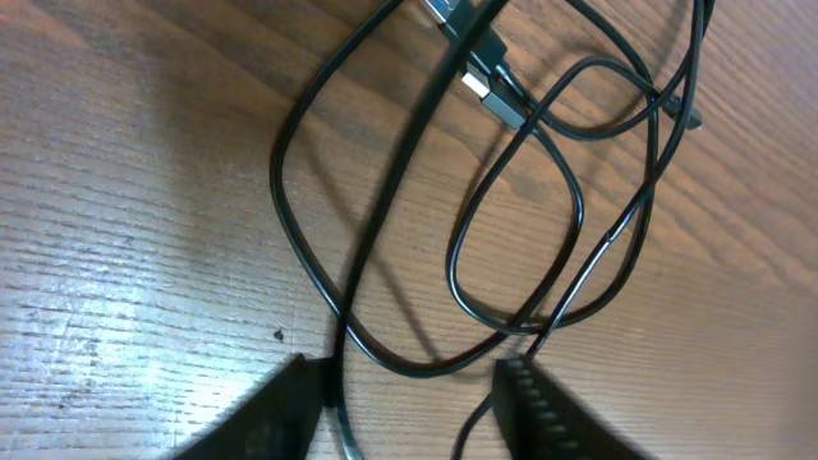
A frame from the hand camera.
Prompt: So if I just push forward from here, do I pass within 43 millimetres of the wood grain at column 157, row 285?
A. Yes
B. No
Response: B

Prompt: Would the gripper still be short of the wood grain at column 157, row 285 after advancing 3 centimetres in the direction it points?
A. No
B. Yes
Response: B

